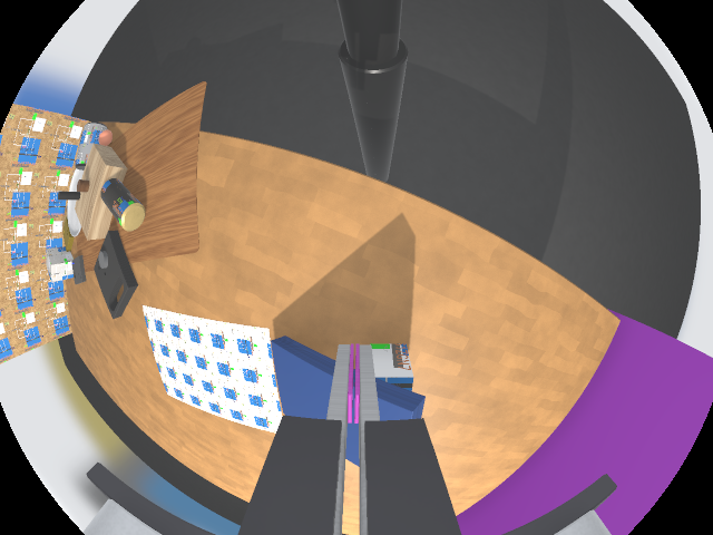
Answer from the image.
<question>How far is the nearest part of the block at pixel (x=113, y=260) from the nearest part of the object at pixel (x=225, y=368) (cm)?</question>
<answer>about 3.3 centimeters</answer>
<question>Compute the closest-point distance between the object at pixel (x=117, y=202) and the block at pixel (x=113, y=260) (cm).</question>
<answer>about 4.6 centimeters</answer>
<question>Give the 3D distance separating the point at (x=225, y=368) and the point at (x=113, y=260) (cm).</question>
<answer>about 31.9 centimeters</answer>
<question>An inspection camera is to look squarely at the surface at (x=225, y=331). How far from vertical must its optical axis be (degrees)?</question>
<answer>about 0 deg</answer>
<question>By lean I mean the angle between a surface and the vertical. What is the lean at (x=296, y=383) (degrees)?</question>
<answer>about 56 deg</answer>
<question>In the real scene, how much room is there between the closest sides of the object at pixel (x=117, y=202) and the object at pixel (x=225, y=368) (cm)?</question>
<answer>about 14.3 centimeters</answer>
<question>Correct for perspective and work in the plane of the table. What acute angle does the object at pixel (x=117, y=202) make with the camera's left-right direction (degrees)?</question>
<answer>about 32 deg</answer>
